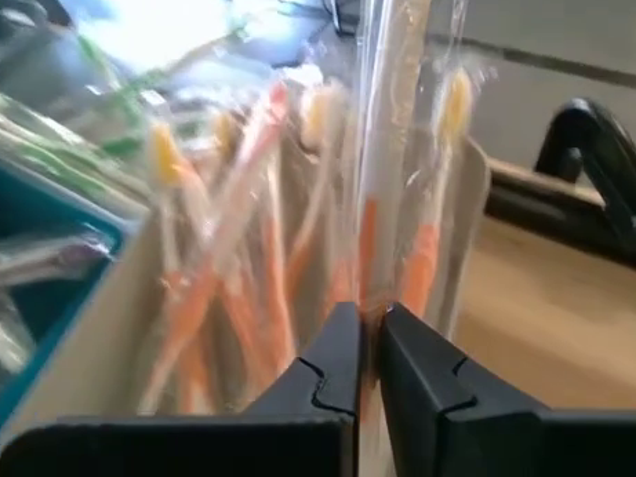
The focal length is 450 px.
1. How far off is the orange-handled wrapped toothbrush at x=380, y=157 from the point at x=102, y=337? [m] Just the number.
0.146
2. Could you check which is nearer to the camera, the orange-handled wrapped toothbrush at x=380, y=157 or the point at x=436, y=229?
orange-handled wrapped toothbrush at x=380, y=157
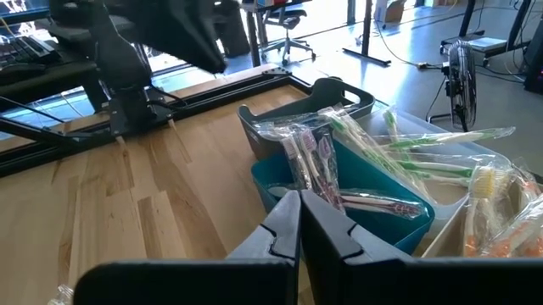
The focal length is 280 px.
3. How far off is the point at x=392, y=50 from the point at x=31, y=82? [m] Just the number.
3.457
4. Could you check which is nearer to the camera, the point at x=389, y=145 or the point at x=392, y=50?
point at x=389, y=145
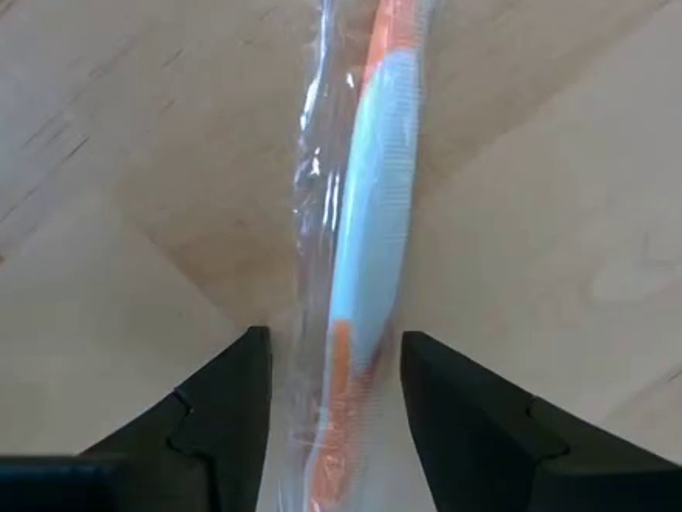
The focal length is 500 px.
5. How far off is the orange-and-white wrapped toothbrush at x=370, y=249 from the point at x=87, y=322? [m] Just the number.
0.057
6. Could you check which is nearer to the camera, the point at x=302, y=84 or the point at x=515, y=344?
point at x=302, y=84
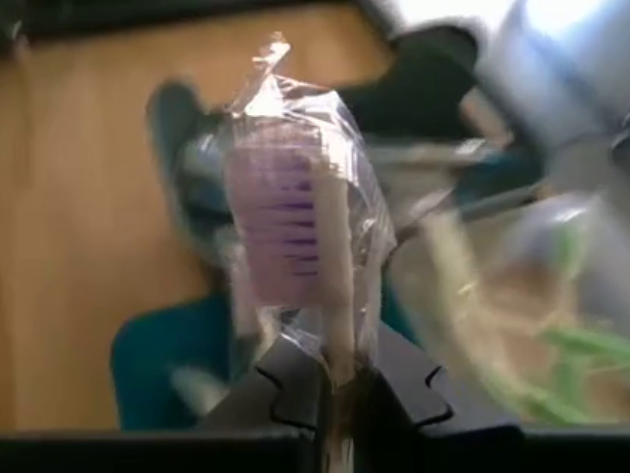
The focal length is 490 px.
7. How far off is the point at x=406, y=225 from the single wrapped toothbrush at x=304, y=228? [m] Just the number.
0.159
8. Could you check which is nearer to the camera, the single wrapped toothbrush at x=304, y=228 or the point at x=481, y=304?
single wrapped toothbrush at x=304, y=228
